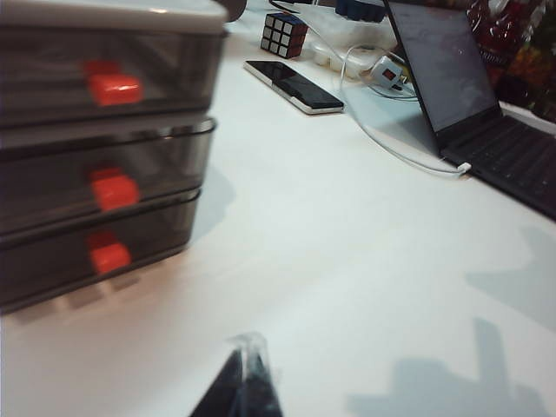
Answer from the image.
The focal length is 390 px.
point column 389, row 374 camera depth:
24.6 cm
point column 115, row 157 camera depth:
21.1 cm
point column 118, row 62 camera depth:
18.5 cm
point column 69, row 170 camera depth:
19.9 cm
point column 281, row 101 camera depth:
57.0 cm
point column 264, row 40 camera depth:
75.4 cm
